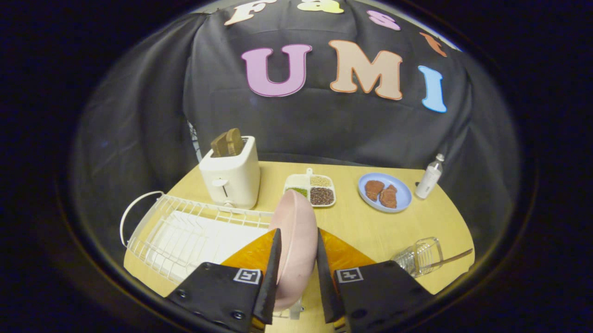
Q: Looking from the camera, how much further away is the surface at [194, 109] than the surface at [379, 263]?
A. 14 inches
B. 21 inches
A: B
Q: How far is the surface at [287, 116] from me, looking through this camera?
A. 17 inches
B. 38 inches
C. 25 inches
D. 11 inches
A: C
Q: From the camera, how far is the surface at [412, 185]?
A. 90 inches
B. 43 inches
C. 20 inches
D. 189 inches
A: C
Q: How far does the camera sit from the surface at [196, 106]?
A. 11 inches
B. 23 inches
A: B
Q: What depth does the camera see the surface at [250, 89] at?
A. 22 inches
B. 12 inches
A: A
